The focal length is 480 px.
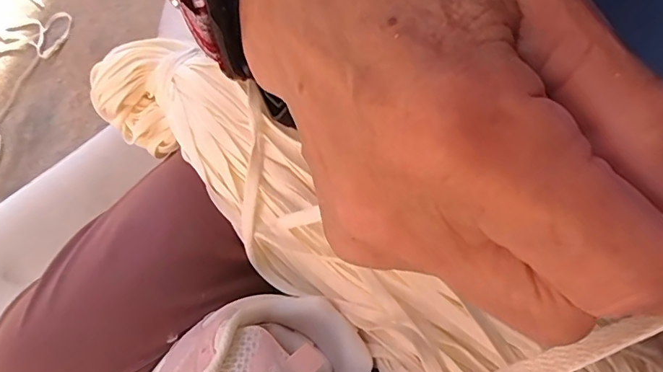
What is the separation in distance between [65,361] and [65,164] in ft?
1.87

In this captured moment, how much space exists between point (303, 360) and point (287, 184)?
103 mm

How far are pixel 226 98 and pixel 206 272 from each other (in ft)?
0.36

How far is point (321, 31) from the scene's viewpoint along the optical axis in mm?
116

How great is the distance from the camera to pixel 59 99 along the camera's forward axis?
2.766ft

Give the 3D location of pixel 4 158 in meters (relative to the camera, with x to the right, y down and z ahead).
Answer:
(-0.569, -0.048, 0.794)

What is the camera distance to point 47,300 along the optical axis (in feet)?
0.85

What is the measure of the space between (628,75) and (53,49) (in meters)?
1.01

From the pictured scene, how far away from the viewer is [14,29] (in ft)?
3.00

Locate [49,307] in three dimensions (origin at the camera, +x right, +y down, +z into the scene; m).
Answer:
(-0.160, 0.069, 0.258)

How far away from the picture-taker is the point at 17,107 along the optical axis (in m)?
0.83

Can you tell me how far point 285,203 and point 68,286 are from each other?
0.14 meters

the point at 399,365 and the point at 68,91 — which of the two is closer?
the point at 399,365

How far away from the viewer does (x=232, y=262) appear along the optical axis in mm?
308

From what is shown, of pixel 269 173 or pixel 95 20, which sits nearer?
pixel 269 173

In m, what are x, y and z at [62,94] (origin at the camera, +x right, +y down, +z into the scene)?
(-0.493, -0.167, 0.846)

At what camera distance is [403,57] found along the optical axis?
94mm

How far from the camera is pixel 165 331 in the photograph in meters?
0.27

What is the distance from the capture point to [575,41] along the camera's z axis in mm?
102

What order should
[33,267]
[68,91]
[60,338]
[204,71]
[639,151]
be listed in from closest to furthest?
[639,151] < [60,338] < [204,71] < [33,267] < [68,91]

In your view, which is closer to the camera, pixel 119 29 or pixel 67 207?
pixel 67 207

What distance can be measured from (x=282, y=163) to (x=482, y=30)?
0.680 ft

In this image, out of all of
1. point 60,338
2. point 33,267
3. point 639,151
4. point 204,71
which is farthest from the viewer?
point 33,267
